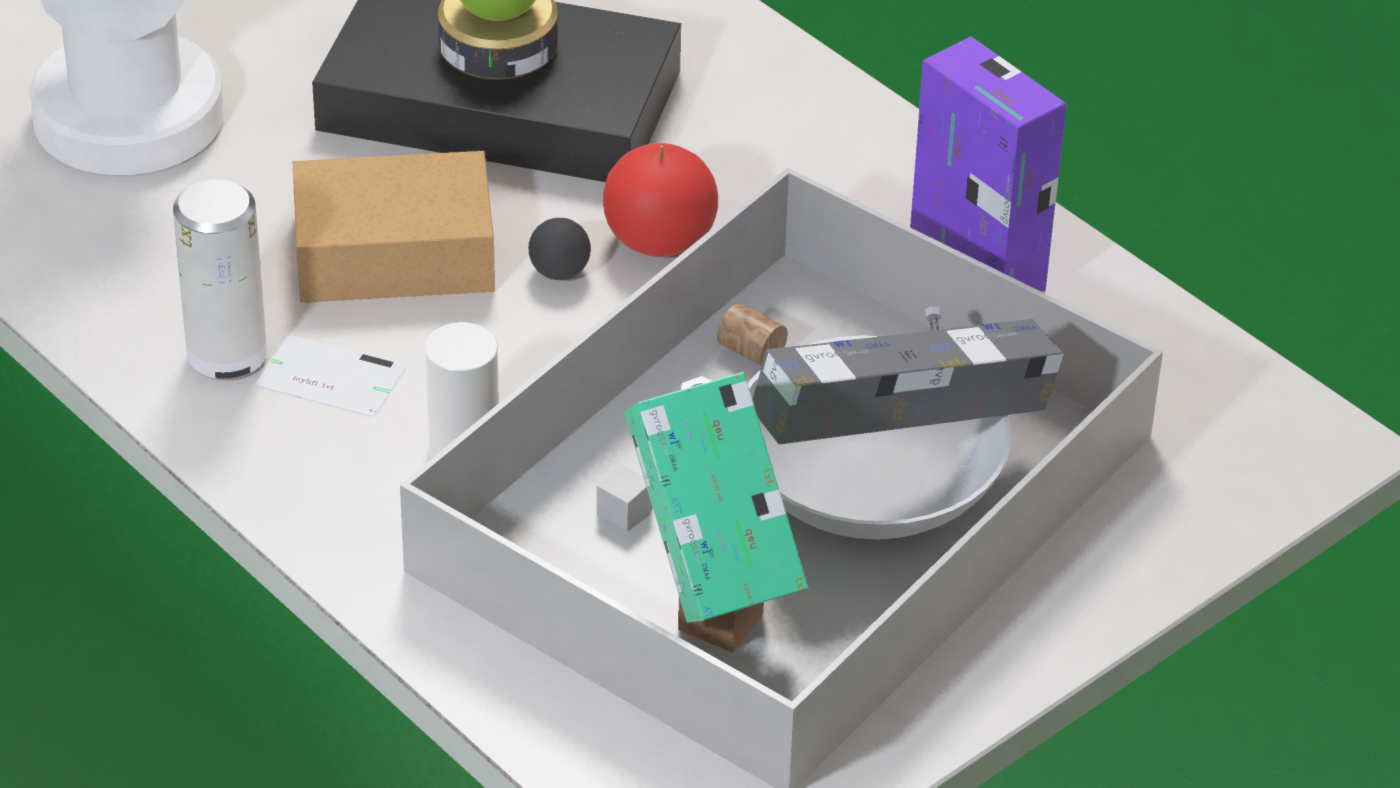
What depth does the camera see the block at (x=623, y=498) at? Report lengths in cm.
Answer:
about 232 centimetres
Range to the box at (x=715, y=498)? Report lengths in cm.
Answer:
about 216 centimetres
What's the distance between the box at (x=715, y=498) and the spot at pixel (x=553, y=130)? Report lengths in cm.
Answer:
about 49 centimetres
